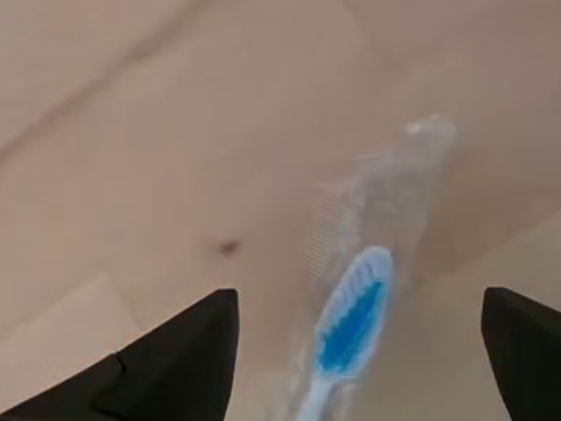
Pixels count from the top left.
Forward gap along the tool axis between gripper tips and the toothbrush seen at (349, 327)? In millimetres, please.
17 mm or so.
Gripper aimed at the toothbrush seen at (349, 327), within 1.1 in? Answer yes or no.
Yes.
